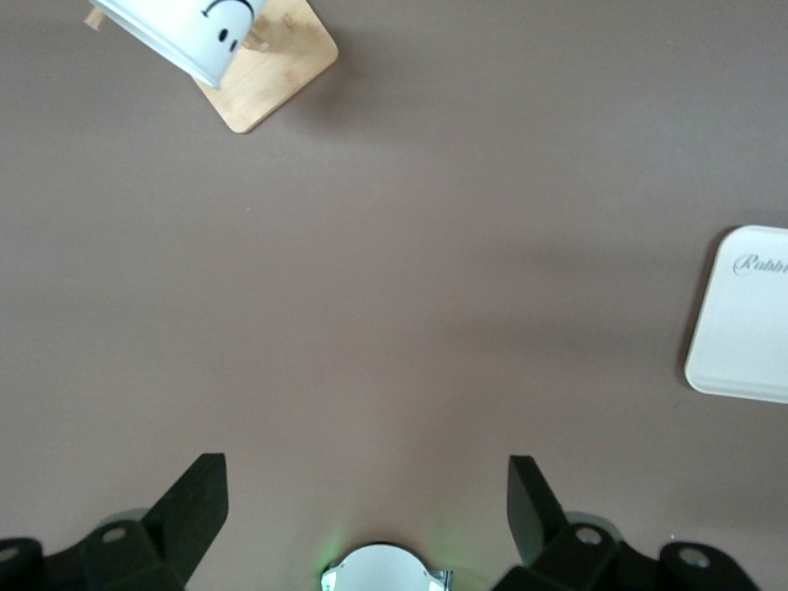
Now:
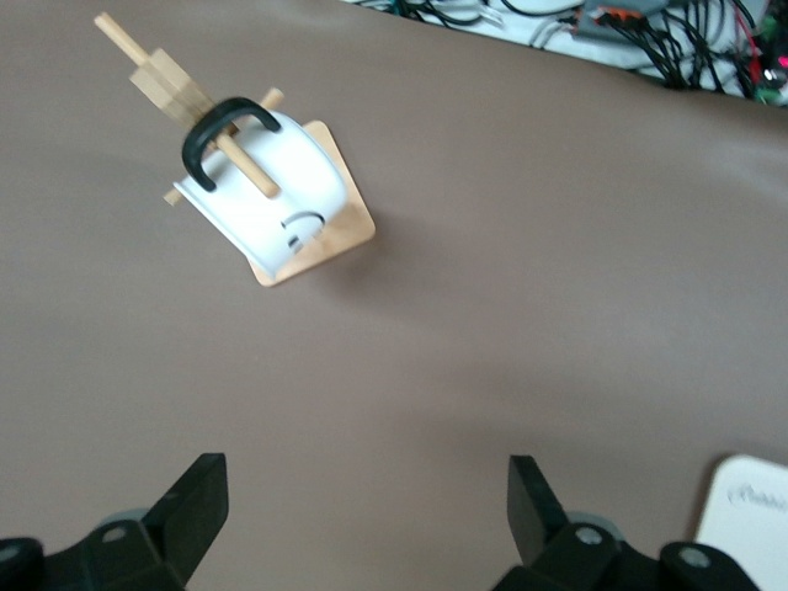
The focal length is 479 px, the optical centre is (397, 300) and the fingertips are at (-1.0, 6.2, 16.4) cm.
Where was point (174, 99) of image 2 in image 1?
out of view
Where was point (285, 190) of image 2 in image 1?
out of view
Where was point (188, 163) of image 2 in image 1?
out of view
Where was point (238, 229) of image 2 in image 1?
[156, 25]
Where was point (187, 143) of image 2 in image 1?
out of view
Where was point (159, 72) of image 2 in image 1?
out of view
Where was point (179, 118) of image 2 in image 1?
out of view
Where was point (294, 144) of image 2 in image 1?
out of view
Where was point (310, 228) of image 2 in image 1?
[239, 19]
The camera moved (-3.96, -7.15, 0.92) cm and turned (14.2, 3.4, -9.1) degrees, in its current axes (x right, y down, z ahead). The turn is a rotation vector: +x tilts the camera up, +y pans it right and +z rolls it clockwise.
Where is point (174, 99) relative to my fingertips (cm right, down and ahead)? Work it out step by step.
Match in image 1: out of view, so can't triangulate
Depth by eye ≈ 26.6 cm
Right of the camera ≈ -12.6 cm
Down from the camera ≈ -11.3 cm
From the fingertips = (right, down, depth) − fingertips = (-12.6, -11.3, 26.6) − (-1.0, 6.2, 16.4) = (-11.6, -17.5, 10.2) cm
If I closed now, would that point be between the fingertips? no
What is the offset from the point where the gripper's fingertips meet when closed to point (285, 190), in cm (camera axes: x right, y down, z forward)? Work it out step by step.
Match in image 1: out of view, so can't triangulate
Depth by eye ≈ 31.5 cm
Right of the camera ≈ -7.5 cm
Down from the camera ≈ -7.3 cm
From the fingertips = (right, down, depth) − fingertips = (-7.5, -7.3, 31.5) − (-1.0, 6.2, 16.4) = (-6.5, -13.5, 15.1) cm
If I closed now, would that point be between the fingertips? no
